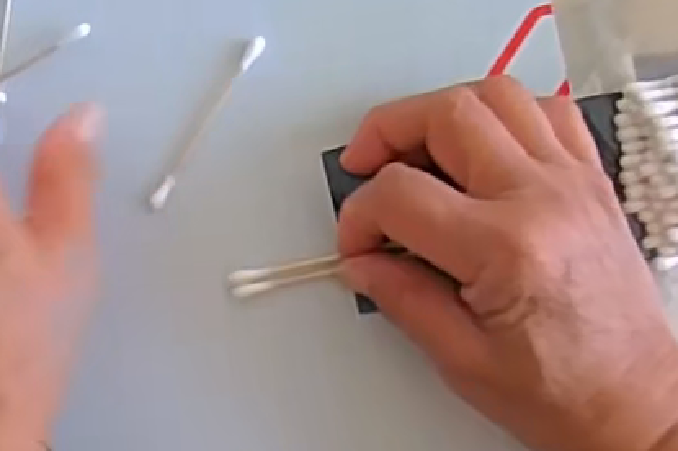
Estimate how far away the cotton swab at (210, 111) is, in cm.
36.0
